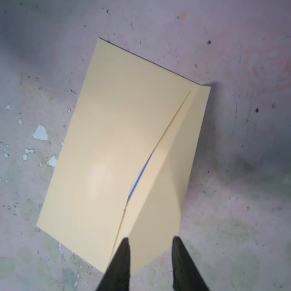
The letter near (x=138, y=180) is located 72 millimetres from the end effector's fingertips.
